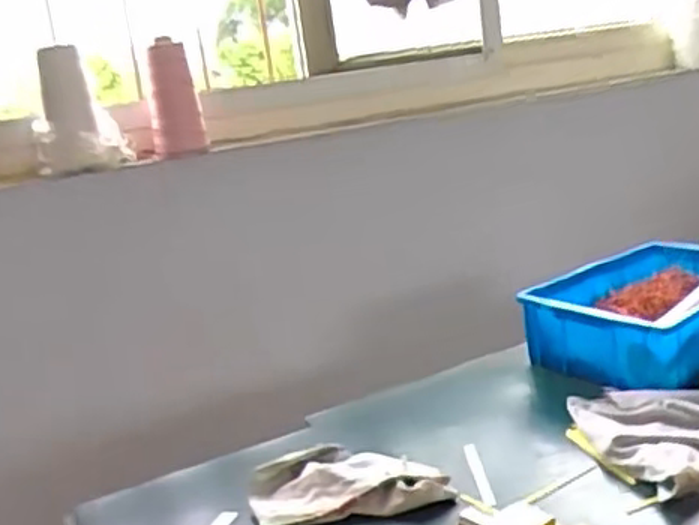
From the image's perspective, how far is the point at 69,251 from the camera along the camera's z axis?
148.6 cm

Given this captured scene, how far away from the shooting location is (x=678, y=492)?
0.686 meters

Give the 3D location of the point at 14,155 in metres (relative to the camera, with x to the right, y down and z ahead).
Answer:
(-0.433, -0.138, 1.112)

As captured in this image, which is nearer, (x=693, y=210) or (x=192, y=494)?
(x=192, y=494)

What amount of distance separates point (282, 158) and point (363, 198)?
14.3 cm

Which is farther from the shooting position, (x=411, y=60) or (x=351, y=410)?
(x=411, y=60)

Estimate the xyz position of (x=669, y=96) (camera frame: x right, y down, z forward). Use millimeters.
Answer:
(554, -287, 1473)

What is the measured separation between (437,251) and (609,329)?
537mm

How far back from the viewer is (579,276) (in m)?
1.046

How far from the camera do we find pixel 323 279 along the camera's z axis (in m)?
1.386

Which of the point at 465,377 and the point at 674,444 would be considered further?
the point at 465,377

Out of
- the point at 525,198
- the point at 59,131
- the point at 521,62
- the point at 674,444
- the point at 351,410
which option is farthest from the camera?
the point at 521,62

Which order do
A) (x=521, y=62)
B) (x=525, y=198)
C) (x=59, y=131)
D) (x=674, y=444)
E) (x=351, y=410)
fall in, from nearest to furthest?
(x=674, y=444)
(x=351, y=410)
(x=59, y=131)
(x=525, y=198)
(x=521, y=62)

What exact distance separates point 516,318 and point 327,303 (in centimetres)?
31.5

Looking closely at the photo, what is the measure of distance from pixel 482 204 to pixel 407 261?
0.153 metres

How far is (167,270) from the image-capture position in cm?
144.6

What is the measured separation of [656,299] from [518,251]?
0.425 m

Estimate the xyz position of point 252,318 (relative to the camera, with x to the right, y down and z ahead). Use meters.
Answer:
(-0.162, 0.094, 1.437)

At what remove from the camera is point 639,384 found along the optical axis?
33.75 inches

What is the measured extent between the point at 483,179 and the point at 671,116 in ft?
1.226

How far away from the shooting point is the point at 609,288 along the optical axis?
1.031 meters

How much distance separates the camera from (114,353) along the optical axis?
4.991ft

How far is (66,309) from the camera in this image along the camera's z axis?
150.0cm
